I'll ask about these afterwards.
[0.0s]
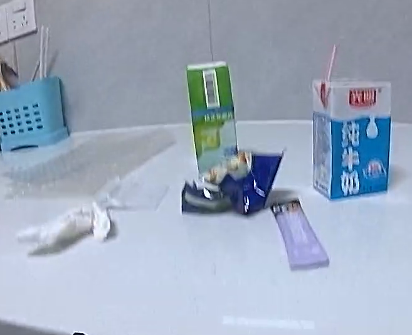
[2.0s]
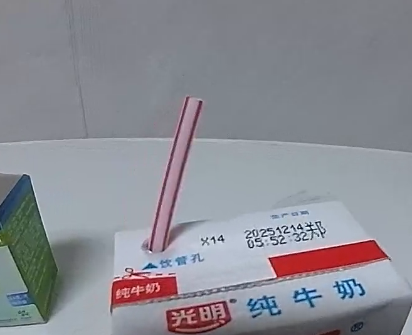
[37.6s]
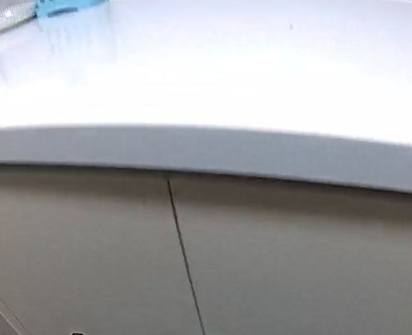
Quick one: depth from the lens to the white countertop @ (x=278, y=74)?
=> 12.5 inches.
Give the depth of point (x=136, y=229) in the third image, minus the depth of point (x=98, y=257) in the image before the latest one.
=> 4.6 inches.
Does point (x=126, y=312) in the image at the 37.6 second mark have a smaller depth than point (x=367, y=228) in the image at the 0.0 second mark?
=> No.
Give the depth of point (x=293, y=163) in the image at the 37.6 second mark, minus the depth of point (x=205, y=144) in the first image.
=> -7.3 inches.
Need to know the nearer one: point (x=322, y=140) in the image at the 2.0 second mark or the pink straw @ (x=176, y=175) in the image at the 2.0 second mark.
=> The pink straw @ (x=176, y=175) in the image at the 2.0 second mark.
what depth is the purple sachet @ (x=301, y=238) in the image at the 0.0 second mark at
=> 10.9 inches.
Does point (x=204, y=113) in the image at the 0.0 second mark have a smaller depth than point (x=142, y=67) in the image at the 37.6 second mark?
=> No.
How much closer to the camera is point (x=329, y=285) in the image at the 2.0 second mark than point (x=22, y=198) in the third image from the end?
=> 14.9 inches.
